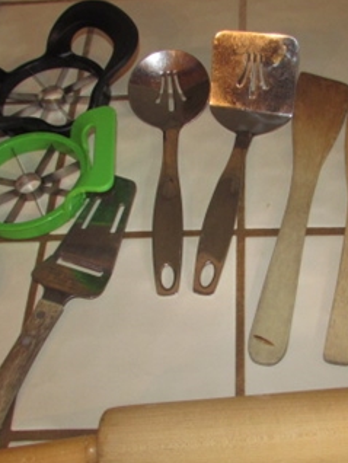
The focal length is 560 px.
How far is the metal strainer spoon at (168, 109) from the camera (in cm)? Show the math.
Edge pixels: (168, 50), (168, 295)
Real size parallel to the image plane ≈ 24.6 cm
Size in pixels = 295 - 50 = 245 px
Depth = focal length × real size / size in pixels = 560 × 24.6 / 245 = 56.2 cm
